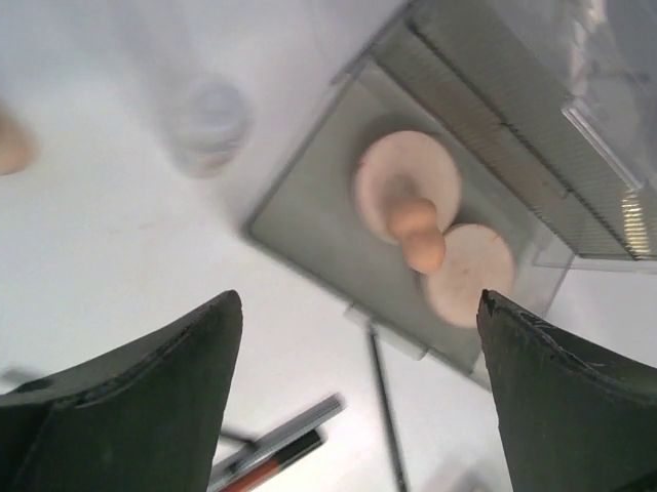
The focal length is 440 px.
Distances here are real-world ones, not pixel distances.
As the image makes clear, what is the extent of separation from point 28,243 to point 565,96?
1.041 ft

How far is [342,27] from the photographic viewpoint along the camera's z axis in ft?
1.126

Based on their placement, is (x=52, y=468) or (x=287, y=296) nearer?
(x=52, y=468)

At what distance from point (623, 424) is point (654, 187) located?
0.225m

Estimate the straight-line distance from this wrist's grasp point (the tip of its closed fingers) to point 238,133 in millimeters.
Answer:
123

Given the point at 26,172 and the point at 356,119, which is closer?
the point at 26,172

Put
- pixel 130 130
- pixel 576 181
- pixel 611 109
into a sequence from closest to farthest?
pixel 611 109, pixel 576 181, pixel 130 130

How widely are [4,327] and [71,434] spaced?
0.867ft

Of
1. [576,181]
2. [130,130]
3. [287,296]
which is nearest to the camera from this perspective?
[576,181]

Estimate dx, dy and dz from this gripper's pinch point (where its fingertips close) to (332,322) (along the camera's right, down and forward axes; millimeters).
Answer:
(-7, 41, 192)

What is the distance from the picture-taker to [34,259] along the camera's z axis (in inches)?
11.11

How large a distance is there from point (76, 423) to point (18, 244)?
262 millimetres

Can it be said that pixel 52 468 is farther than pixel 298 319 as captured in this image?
No

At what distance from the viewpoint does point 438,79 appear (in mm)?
265

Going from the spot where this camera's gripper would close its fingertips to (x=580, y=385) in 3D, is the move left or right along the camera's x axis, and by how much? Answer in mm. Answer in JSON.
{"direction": "right", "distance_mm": 35}

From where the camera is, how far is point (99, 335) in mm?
293

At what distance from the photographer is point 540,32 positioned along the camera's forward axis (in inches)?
7.97

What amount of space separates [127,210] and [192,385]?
22.1 cm

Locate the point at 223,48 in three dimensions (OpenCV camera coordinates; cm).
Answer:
(-7.3, -13.9, 31.6)

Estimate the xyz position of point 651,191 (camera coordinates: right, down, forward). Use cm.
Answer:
(18.2, -3.1, 23.3)

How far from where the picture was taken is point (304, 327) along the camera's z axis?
335 millimetres

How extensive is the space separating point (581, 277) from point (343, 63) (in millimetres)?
309

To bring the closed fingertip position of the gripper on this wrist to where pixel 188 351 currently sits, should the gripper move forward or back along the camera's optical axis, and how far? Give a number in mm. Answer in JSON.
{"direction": "back", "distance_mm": 43}

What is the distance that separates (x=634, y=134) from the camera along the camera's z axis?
0.220 m

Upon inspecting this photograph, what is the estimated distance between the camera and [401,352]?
360 mm

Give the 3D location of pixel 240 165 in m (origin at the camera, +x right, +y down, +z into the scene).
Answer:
(-0.062, -0.057, 0.320)

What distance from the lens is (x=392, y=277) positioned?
1.170ft
